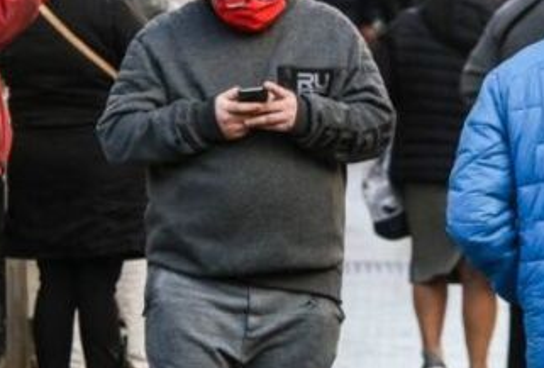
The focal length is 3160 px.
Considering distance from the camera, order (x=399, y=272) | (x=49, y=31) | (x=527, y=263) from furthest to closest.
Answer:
(x=399, y=272) → (x=49, y=31) → (x=527, y=263)

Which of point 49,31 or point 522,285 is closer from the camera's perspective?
point 522,285

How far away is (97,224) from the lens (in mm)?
9908

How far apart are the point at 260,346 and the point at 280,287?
144mm

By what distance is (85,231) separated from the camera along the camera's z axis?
9901 millimetres

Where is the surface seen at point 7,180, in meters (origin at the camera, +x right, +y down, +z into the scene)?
(-0.84, -0.01, 9.99)

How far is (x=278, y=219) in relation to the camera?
7.05 meters

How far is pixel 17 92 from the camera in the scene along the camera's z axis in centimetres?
991

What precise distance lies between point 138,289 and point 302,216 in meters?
4.29

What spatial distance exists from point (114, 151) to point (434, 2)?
396cm

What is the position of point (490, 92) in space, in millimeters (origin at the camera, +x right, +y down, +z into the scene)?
(433, -181, 6257)

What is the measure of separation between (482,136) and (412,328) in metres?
7.09

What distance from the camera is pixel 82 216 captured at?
32.5 ft

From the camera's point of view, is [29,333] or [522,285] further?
[29,333]

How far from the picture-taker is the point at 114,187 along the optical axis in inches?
390

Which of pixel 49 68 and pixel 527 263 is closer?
pixel 527 263

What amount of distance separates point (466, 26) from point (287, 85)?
3.84 meters

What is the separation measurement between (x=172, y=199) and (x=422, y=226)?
13.5ft

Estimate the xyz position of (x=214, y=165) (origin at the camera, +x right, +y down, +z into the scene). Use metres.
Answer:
(-0.13, -0.04, 7.04)

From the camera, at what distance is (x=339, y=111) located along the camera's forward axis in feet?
23.2

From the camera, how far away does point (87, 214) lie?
9893 mm

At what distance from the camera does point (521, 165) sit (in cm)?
615

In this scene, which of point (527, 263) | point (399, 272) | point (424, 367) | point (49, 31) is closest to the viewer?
point (527, 263)
